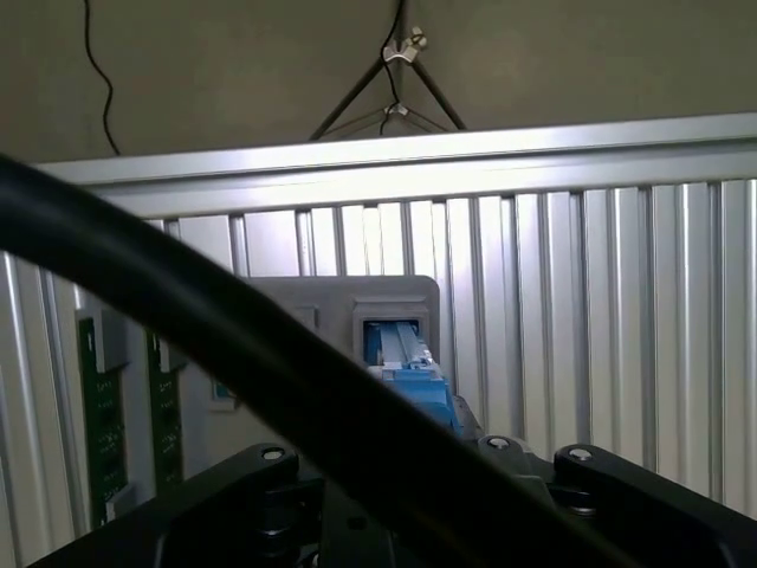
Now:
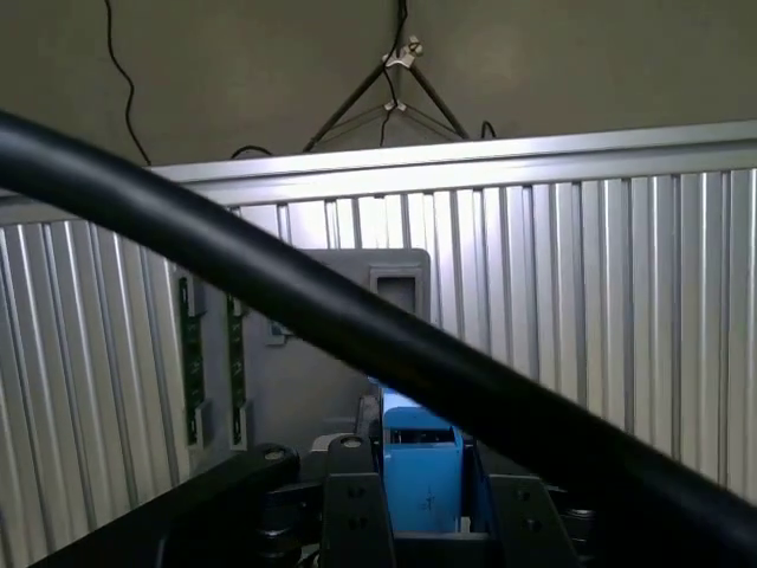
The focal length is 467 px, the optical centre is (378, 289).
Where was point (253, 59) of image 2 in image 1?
[242, 60]
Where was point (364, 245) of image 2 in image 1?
[350, 271]
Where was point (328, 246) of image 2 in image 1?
[300, 273]
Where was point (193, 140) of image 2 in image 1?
[176, 146]
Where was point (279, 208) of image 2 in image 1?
[234, 220]
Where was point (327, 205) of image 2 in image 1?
[298, 216]
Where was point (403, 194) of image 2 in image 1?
[403, 202]
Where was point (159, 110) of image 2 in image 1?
[139, 114]
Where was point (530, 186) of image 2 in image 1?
[579, 191]
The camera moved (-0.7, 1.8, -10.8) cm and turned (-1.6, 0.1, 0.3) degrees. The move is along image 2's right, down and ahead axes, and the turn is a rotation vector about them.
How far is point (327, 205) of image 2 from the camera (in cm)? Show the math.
Match in image 1: (298, 216)
Lens distortion: small
With the camera's turn undone = (298, 216) rotated by (1.6, -0.1, -0.3) degrees = (296, 203)
Disparity in x = 296 − 327 = -31 px
Pixels from centre = 296 − 378 = -82 px
Depth = (focal length × move right − pixels from centre × move ahead) ÷ disparity = (467 × (-0.7) − (-82) × (-10.8)) ÷ (-31) = (-326.9 − 885.6) ÷ (-31) = -1212.5 ÷ (-31) = 39.1 cm
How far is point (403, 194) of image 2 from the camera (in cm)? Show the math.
Match in image 1: (403, 202)
Lens distortion: small
With the camera's turn undone = (403, 202) rotated by (1.6, -0.1, -0.3) degrees = (402, 188)
Disparity in y = 188 − 194 = -6 px, too small to triangulate
Depth by eye ≈ 38.1 cm
